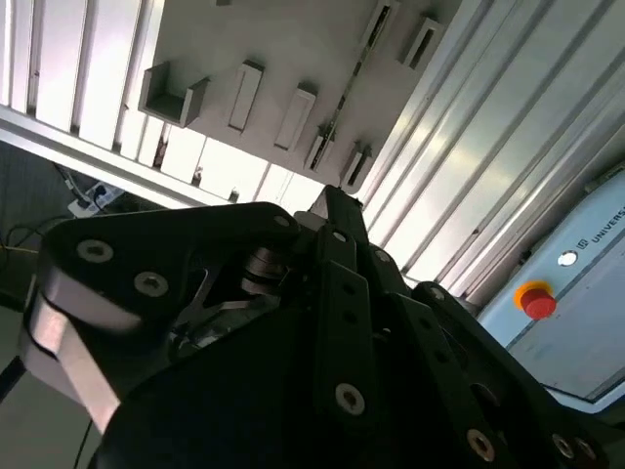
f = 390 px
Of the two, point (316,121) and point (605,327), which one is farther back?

Point (605,327).

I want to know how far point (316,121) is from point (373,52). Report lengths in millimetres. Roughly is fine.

Around 72 mm.

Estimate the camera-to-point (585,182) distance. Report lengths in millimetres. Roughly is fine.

Around 362 mm.

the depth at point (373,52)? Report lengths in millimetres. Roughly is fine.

Around 306 mm.

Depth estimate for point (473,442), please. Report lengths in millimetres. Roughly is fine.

Around 65 mm.

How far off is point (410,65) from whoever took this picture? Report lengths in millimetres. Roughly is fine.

Around 295 mm.

